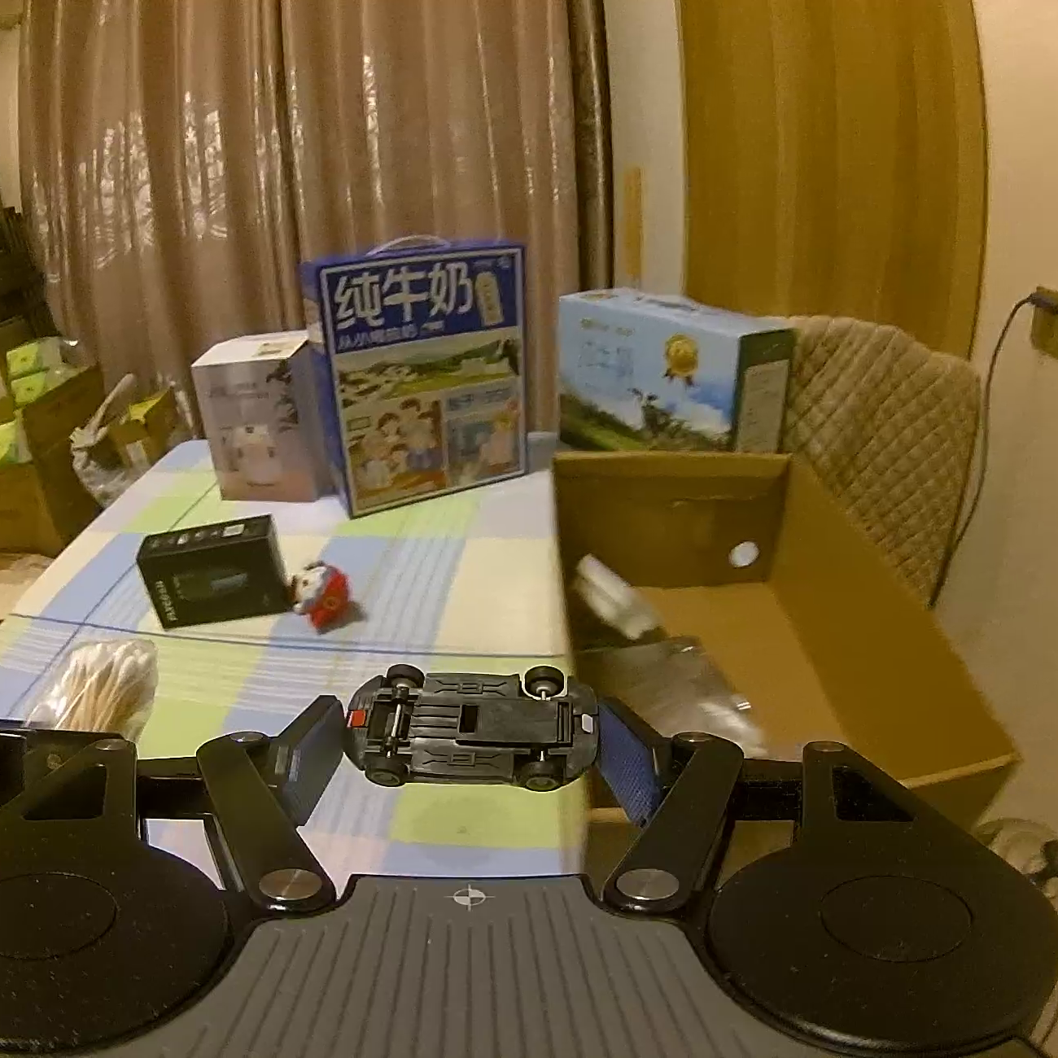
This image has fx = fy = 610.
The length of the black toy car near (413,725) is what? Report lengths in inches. 2.2 inches
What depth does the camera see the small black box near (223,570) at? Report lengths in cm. 49.8 centimeters
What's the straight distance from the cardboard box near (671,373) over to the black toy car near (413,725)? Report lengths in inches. 23.1 inches
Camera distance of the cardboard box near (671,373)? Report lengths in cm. 61.5 centimeters
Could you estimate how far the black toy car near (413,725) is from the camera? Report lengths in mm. 134 millimeters
